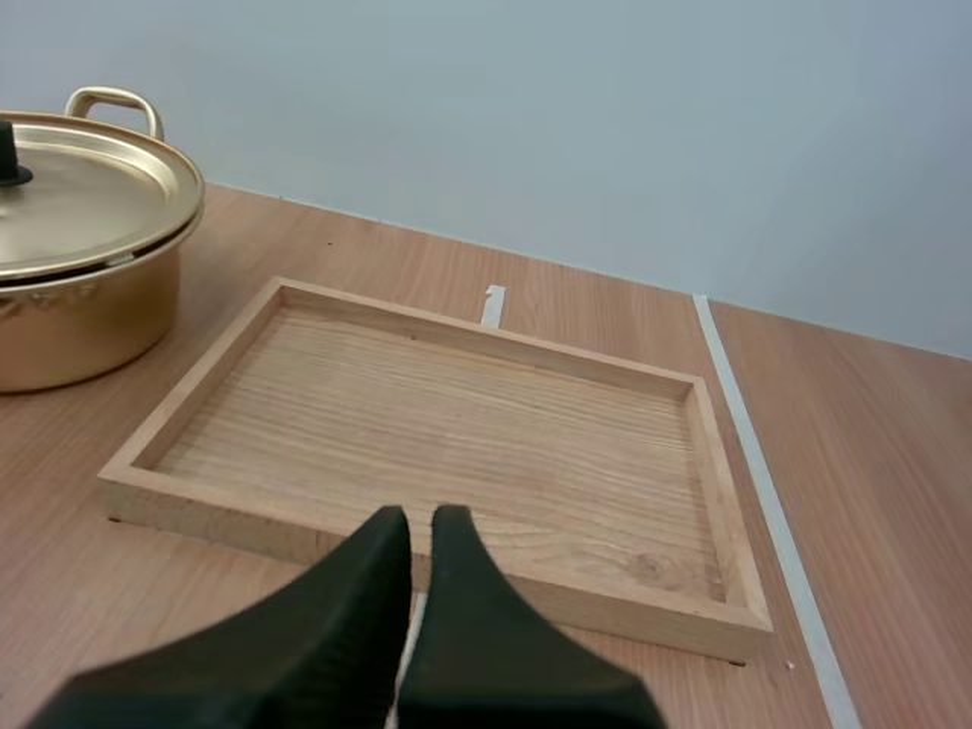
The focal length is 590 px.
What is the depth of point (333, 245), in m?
0.43
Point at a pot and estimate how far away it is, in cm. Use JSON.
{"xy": [76, 258], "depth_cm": 23.7}
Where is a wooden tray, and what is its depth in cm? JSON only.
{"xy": [154, 483], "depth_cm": 22.1}
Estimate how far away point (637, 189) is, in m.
0.44
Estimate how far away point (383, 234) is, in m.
0.46
